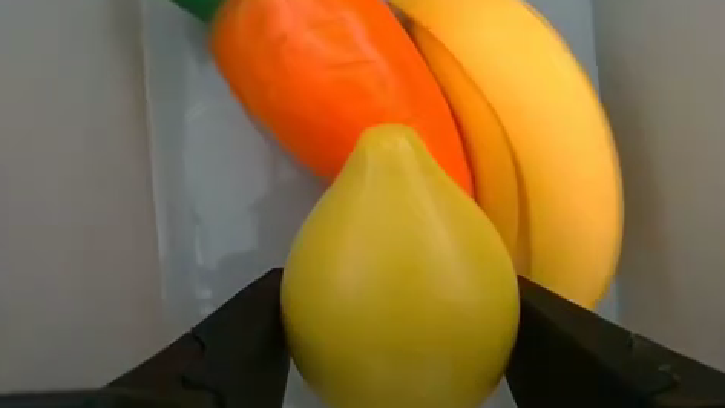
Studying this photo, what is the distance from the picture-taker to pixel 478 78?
0.100 meters

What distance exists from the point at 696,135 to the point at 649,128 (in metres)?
0.014

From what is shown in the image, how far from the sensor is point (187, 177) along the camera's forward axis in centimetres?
12.7

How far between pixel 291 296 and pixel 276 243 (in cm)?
4.7

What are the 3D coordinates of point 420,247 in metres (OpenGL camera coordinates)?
(0.009, -0.006, -0.073)

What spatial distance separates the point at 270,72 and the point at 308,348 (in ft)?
0.175

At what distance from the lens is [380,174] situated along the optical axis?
75 millimetres

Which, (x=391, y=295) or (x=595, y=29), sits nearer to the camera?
(x=391, y=295)

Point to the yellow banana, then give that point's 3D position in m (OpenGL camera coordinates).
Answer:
(546,146), at (0.037, 0.011, -0.100)

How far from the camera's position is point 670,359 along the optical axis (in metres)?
0.067

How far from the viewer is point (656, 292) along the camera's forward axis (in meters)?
0.124

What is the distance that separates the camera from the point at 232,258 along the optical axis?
127mm

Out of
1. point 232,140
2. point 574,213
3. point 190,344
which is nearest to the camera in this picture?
point 190,344

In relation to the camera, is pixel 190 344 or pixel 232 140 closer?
pixel 190 344

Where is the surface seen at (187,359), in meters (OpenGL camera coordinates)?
(-0.024, -0.021, -0.066)

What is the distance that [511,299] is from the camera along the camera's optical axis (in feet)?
0.265

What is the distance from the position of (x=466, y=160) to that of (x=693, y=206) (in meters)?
0.054

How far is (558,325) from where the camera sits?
0.080 m
